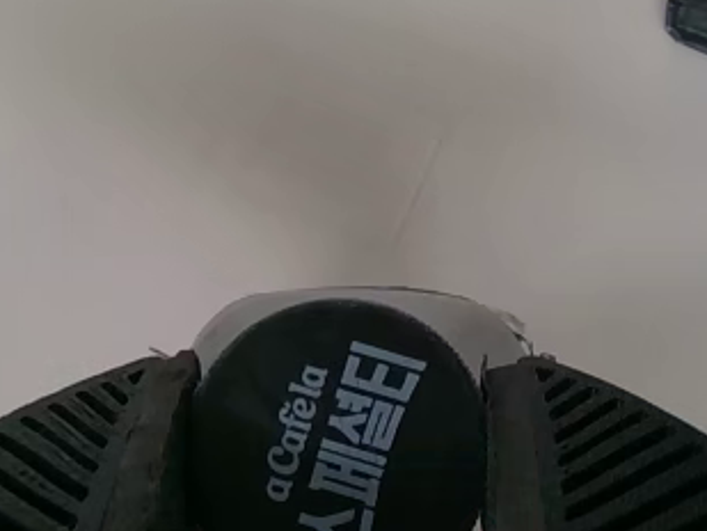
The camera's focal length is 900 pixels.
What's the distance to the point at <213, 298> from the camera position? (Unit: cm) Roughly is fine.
32 cm
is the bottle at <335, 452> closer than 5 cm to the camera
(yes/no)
No
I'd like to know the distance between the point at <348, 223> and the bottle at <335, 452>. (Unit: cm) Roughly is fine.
22 cm
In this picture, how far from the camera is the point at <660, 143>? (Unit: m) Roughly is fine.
0.33 m
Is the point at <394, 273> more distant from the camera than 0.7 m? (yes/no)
No
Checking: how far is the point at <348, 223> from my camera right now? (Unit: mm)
325 mm
